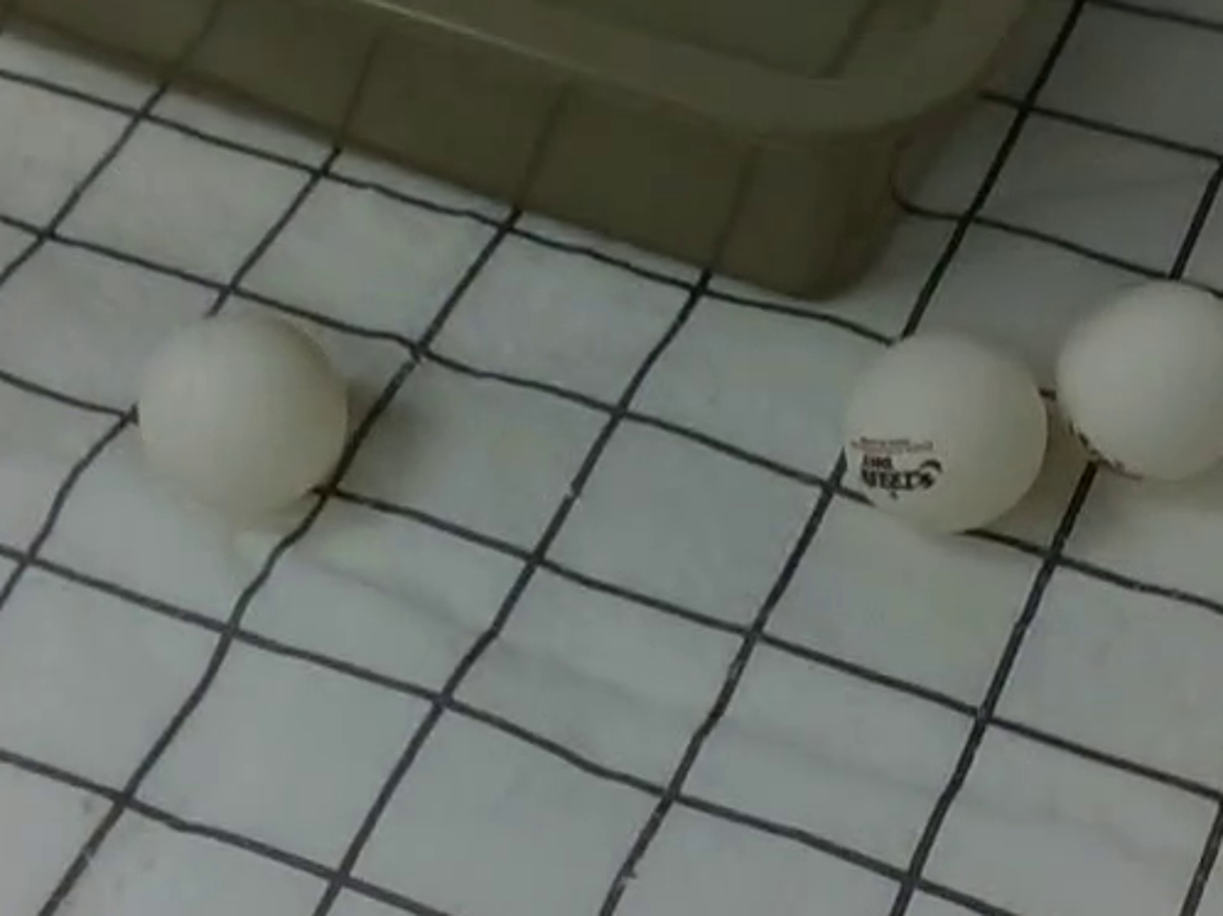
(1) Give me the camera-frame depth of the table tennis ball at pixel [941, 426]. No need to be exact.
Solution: Close to 42 centimetres.
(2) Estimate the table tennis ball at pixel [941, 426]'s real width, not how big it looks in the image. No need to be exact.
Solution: Something like 4 centimetres.
